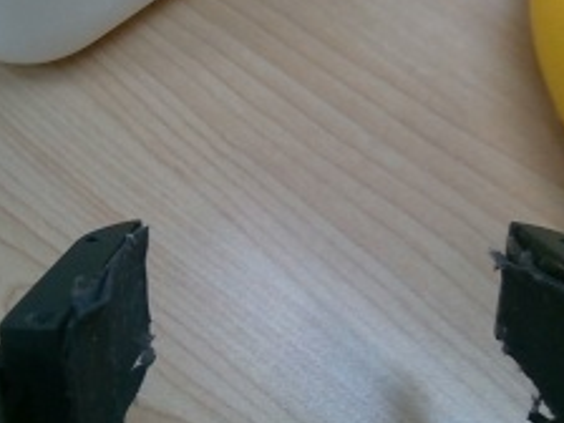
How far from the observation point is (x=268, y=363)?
13.8 centimetres

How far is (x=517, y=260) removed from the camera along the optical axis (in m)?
0.091

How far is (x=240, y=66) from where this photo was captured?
0.193m

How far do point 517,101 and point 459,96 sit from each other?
0.063ft

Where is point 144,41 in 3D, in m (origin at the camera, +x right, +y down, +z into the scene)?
(-0.050, -0.062, 0.199)

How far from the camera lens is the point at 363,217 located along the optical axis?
0.161 metres

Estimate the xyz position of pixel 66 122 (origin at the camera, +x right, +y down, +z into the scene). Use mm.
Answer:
(-71, -29, 179)

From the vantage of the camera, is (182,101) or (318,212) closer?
(318,212)

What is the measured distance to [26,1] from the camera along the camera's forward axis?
16.3cm

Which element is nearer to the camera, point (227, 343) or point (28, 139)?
point (227, 343)

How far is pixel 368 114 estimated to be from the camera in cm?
18.2

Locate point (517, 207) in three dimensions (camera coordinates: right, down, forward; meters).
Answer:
(0.070, -0.001, 0.163)

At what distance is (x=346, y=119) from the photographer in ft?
0.592

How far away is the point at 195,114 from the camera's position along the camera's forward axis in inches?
7.14

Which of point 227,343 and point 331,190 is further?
point 331,190

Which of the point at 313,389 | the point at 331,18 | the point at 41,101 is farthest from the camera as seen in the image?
the point at 331,18

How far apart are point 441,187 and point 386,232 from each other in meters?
0.024

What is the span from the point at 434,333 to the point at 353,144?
64mm

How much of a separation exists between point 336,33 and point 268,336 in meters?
0.117

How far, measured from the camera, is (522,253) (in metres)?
0.090

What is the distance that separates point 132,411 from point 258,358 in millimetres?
33

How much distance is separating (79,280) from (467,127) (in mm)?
141

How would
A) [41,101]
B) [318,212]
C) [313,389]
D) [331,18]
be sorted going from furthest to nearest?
[331,18]
[41,101]
[318,212]
[313,389]
